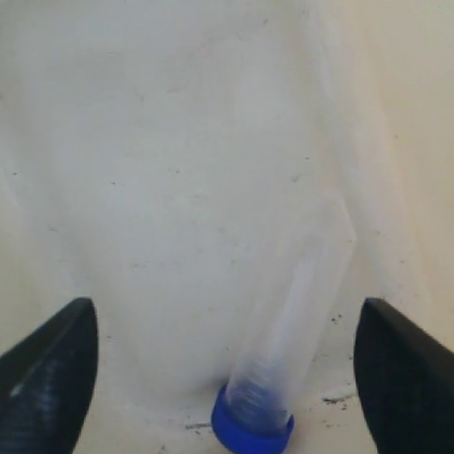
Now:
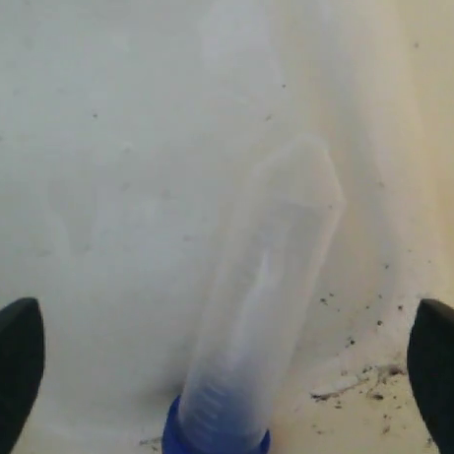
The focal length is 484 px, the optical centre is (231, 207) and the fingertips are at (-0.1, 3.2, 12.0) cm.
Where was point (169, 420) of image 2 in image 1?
[218, 403]
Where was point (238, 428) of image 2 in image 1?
[274, 405]
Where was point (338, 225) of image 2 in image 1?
[350, 257]
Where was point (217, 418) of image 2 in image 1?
[258, 395]
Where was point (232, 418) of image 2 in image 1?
[270, 396]
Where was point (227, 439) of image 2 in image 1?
[265, 415]
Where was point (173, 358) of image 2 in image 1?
[219, 358]
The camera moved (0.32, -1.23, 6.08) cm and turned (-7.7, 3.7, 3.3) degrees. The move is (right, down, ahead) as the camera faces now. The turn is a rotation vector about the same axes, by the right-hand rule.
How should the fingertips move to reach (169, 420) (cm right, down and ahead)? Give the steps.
Same point in image 1: (218, 403)
Lens distortion: small
With the camera's turn undone = (218, 403) rotated by (7.7, -3.7, -3.3) degrees = (197, 333)
Parallax in y = 333 - 420 = -87 px
Pixels from centre = 333 - 207 = 126 px
Depth = (focal length * move down - pixels from centre * move ahead) / parallax = (484 * (-1.23) - 126 * 6.08) / (-87) = (-595.32 - 766.08) / (-87) = -1361.4 / (-87) = 15.6 cm
Right of the camera = (x - centre x) * depth / focal length = (169 - 231) * 15.6 / 484 = -2.0 cm
Down from the camera = (y - centre y) * depth / focal length = (420 - 207) * 15.6 / 484 = 6.9 cm
From the fingertips = (right, down, depth) - fingertips = (-2.0, 6.9, 15.6) - (-0.1, 3.2, 12.0) = (-1.9, 3.7, 3.6) cm
Between the fingers? no
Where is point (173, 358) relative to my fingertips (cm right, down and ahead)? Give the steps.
Same point in image 1: (219, 358)
Lens distortion: small
With the camera's turn undone = (219, 358) rotated by (7.7, -3.7, -3.3) degrees = (195, 291)
Parallax in y = 291 - 358 = -67 px
Pixels from centre = 291 - 207 = 84 px
Depth = (focal length * move down - pixels from centre * move ahead) / parallax = (484 * (-1.23) - 84 * 6.08) / (-67) = (-595.32 - 510.72) / (-67) = -1106.04 / (-67) = 16.5 cm
Right of the camera = (x - centre x) * depth / focal length = (173 - 231) * 16.5 / 484 = -2.0 cm
Down from the camera = (y - centre y) * depth / focal length = (358 - 207) * 16.5 / 484 = 5.1 cm
From the fingertips = (right, down, depth) - fingertips = (-2.0, 5.1, 16.5) - (-0.1, 3.2, 12.0) = (-1.9, 1.9, 4.5) cm
Between the fingers? no
